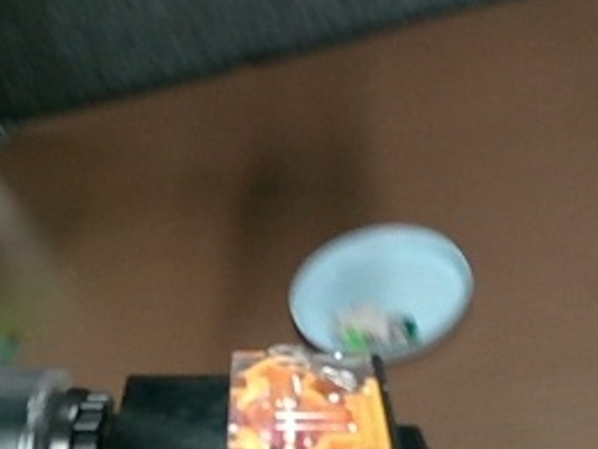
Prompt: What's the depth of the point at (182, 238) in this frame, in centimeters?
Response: 113.2 cm, roughly.

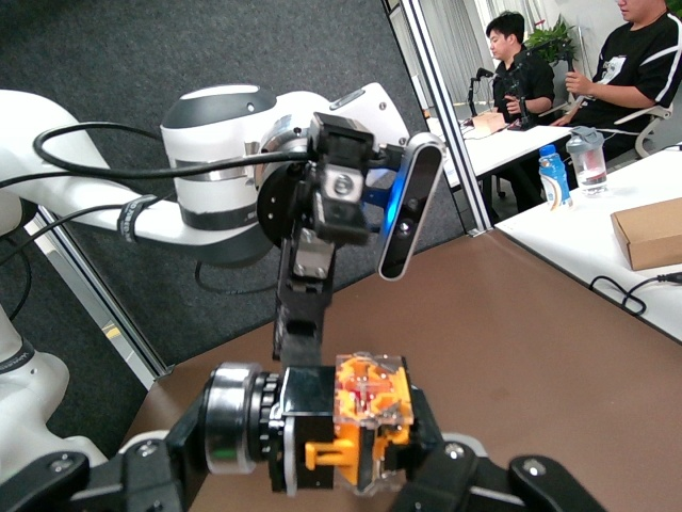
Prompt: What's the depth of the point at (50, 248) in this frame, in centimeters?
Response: 119.9 cm, roughly.

